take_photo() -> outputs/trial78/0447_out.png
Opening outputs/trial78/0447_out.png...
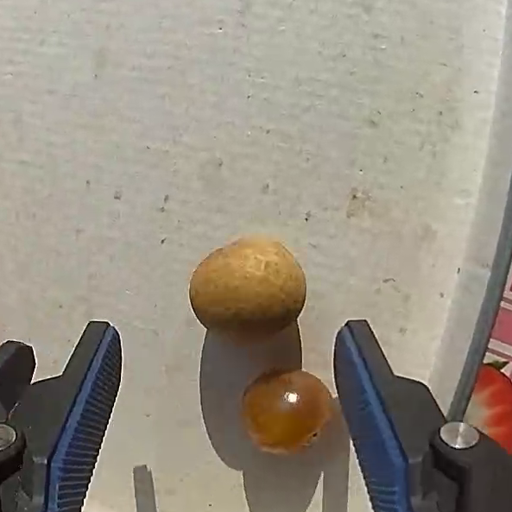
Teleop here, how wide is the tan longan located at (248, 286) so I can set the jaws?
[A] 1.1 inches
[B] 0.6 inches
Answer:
[A] 1.1 inches
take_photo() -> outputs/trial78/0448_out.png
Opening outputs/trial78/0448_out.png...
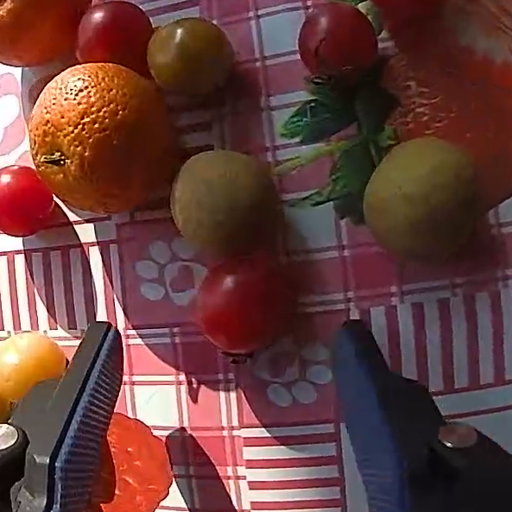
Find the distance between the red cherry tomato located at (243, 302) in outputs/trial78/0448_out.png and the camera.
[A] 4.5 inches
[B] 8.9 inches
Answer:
[A] 4.5 inches
